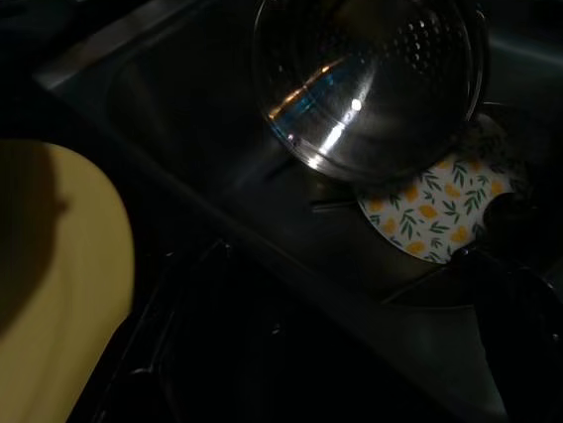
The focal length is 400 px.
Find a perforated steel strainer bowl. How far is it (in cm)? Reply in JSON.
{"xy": [369, 59], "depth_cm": 30.1}
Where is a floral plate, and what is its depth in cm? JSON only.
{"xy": [432, 217], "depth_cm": 38.7}
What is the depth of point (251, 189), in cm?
45.4
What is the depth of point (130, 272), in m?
0.132
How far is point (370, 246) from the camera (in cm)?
40.4
